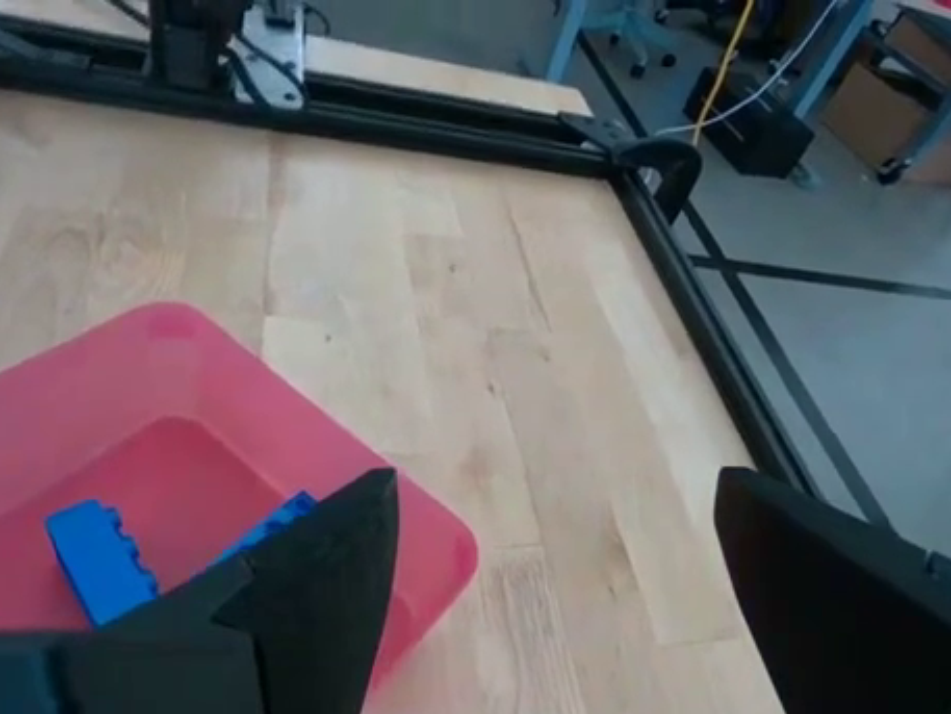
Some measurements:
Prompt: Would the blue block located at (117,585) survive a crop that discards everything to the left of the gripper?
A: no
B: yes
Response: A

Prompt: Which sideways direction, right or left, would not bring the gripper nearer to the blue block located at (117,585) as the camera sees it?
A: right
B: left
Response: A

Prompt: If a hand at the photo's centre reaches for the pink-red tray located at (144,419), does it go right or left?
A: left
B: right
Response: A

